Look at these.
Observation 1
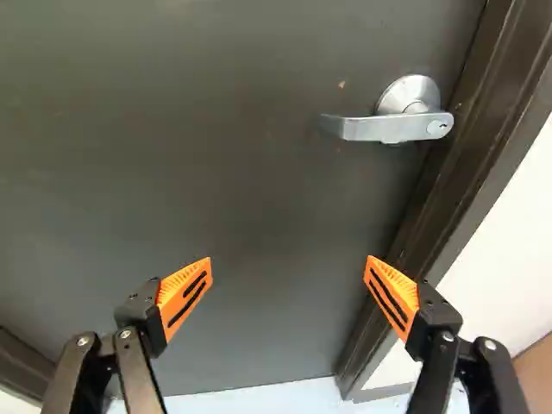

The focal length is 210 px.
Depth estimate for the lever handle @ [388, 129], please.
Roughly 217 millimetres.
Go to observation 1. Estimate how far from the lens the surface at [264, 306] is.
Roughly 504 millimetres.
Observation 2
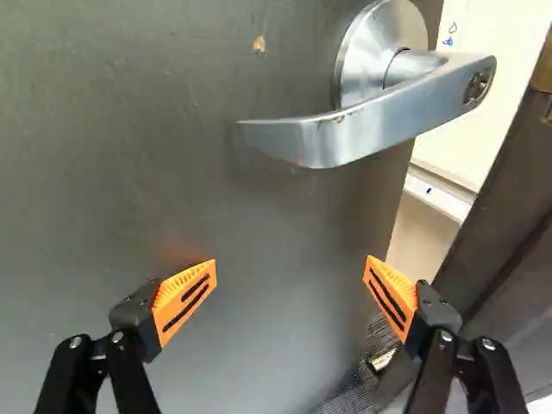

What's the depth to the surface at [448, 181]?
Roughly 552 millimetres.
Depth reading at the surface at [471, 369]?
Roughly 99 millimetres.
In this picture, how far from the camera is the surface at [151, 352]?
Roughly 111 millimetres.
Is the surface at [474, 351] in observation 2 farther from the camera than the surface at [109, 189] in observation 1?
No.
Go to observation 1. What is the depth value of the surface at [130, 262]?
Roughly 372 millimetres.
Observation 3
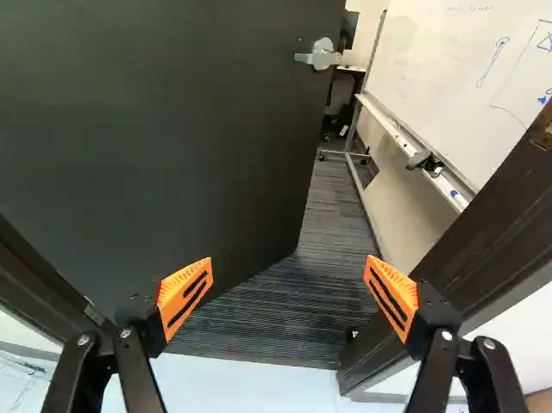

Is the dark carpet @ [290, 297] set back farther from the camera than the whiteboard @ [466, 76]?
Yes.
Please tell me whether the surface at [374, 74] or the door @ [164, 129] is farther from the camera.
The surface at [374, 74].
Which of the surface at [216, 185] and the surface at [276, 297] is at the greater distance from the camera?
The surface at [276, 297].
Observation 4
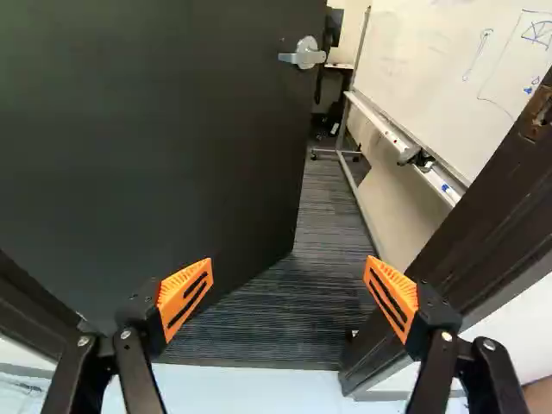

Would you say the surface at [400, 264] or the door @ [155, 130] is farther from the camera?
The surface at [400, 264].
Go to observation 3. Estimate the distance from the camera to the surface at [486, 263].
Roughly 286 millimetres.
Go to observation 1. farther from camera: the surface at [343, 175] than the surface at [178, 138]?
Yes.
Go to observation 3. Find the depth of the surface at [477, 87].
Roughly 682 millimetres.
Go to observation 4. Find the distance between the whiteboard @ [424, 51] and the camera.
Roughly 898 millimetres.
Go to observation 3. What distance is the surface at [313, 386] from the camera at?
Roughly 819 millimetres.
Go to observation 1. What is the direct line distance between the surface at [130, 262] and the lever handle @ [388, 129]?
Roughly 458 millimetres.
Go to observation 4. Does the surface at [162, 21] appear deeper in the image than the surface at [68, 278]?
No.
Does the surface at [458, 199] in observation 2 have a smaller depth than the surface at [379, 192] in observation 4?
Yes.
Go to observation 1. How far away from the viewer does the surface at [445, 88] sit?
Roughly 260 millimetres.
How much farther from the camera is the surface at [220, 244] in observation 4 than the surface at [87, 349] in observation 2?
737 millimetres.
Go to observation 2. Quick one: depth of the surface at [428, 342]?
Roughly 107 millimetres.
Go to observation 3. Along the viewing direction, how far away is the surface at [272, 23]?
Roughly 495 millimetres.
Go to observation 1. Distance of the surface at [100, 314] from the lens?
Roughly 450 millimetres.
